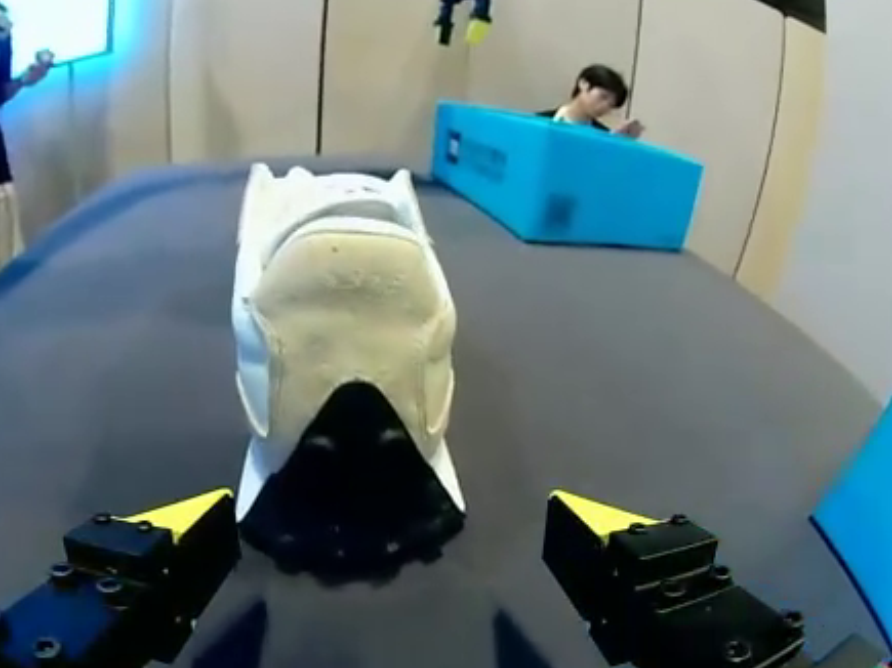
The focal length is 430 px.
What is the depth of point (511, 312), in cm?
33.2
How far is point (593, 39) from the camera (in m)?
1.48
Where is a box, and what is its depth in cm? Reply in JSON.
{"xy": [562, 185], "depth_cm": 44.8}
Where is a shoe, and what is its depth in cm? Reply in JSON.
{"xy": [339, 287], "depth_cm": 11.0}
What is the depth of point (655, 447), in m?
0.21
